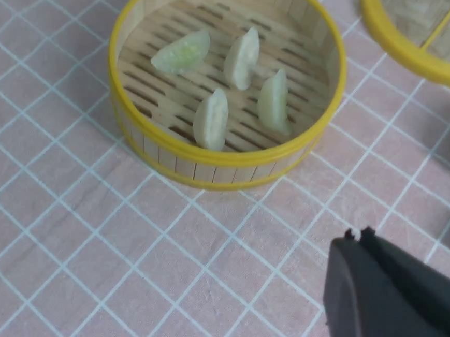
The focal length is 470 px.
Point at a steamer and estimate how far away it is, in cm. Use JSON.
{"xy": [224, 164], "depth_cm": 39.7}
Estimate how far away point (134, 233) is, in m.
0.430
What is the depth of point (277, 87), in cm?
43.5
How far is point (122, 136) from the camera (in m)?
0.470
